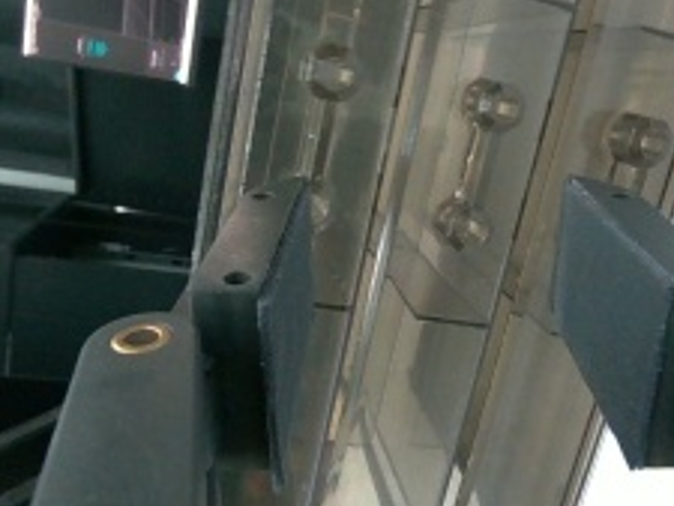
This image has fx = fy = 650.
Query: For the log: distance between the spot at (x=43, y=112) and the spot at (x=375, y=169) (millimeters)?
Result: 1800 mm
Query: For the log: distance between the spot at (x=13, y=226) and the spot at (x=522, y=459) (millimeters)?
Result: 1839 mm
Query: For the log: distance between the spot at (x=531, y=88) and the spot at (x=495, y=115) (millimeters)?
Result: 10 mm
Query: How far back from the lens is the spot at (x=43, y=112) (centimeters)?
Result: 173.1 cm
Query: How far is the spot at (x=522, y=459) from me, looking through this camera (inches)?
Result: 6.4 in
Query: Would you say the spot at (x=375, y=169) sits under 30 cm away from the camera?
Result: yes
